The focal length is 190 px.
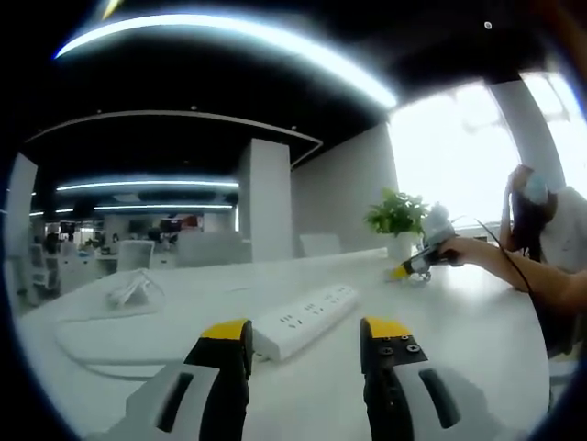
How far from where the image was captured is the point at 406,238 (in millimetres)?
825

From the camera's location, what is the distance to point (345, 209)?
265.1 centimetres

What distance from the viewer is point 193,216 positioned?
156.38 inches

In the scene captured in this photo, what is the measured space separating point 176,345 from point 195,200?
14.907 ft

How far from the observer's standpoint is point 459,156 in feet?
4.662

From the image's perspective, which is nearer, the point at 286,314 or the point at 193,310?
the point at 286,314

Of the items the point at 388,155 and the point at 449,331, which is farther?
the point at 388,155

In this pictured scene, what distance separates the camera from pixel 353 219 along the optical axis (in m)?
2.540

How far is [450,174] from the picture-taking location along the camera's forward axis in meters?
1.534

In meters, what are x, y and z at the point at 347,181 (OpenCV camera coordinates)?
(0.609, -0.674, 2.592)

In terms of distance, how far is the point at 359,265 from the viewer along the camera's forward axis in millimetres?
783

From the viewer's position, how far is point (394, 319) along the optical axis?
228 mm

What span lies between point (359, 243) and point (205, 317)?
239.4cm

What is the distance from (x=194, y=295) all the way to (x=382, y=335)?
427mm

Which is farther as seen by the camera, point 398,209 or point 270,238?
point 270,238

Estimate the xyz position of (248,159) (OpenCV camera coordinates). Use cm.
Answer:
(-78.8, -101.0, 257.4)

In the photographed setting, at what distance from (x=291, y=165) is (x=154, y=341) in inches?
138.92
